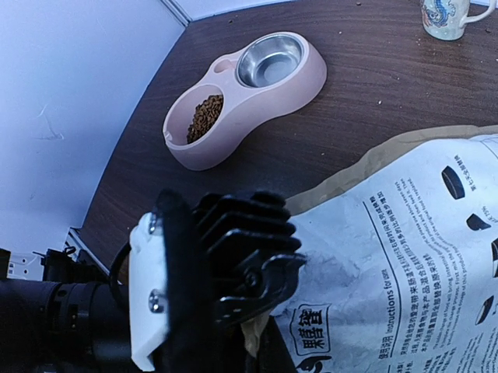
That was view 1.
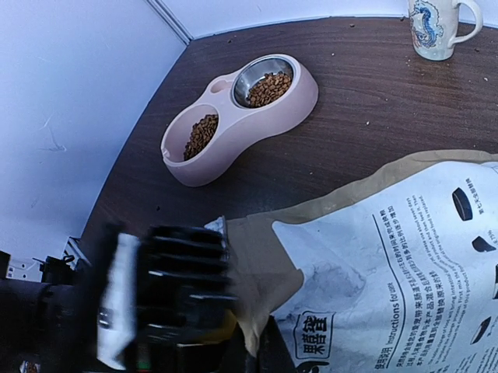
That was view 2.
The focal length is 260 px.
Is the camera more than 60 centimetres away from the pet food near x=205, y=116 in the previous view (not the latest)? no
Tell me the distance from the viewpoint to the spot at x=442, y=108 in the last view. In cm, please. around 30.2 centimetres
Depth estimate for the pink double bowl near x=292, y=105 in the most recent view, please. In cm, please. around 38.7 centimetres
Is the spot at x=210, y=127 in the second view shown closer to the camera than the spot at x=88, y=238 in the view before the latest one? yes
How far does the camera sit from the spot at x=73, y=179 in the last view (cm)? around 59.7 centimetres
